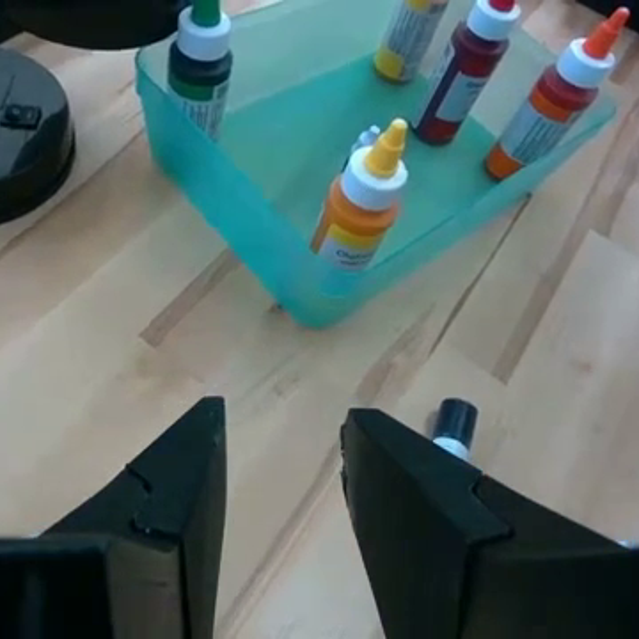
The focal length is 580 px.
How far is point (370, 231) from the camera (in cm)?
26.6
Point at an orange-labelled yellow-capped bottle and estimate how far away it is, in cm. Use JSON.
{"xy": [364, 196], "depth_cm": 25.3}
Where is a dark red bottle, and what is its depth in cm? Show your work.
Position in the image: (467, 71)
Edge pixels: (444, 57), (487, 81)
Size in the image = sqrt((487 - 444)^2 + (81 - 57)^2) = 49 px
Physical size: about 3.2 cm
Distance = focal length * physical size / size in the image = 580 * 3.2 / 49 = 37.9 cm
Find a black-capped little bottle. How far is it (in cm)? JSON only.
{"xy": [453, 423], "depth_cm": 29.0}
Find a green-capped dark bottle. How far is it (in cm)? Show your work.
Position in the image: (197, 57)
Edge pixels: (169, 61), (231, 69)
Size in the image = sqrt((231 - 169)^2 + (69 - 61)^2) = 63 px
Physical size: about 3.3 cm
Distance = focal length * physical size / size in the image = 580 * 3.3 / 63 = 30.4 cm
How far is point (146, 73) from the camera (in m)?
0.313
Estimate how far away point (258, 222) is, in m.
0.296
